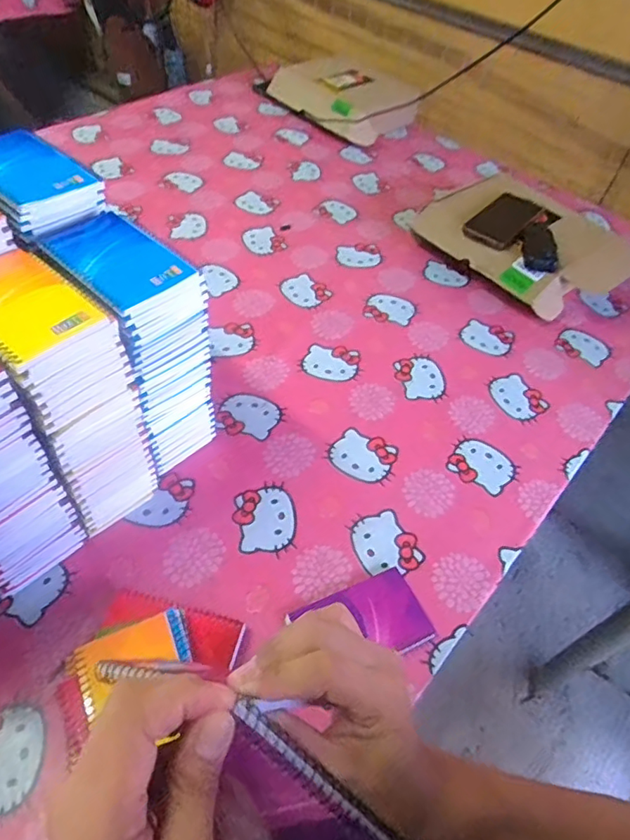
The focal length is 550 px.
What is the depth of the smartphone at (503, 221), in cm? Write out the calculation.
Opposite edges: (462, 230), (544, 211)
Real span across the view ≈ 14.2 cm
Apparent span = √((544 - 462)² + (230 - 211)²) = 84 px
Depth = focal length · real span / apparent span = 550 · 14.2 / 84 = 93.0 cm
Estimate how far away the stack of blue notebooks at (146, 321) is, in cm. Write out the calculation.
Opposite edges: (90, 218), (211, 441)
Real span across the view ≈ 27.5 cm
Apparent span = √((211 - 90)² + (441 - 218)²) = 254 px
Depth = focal length · real span / apparent span = 550 · 27.5 / 254 = 59.5 cm
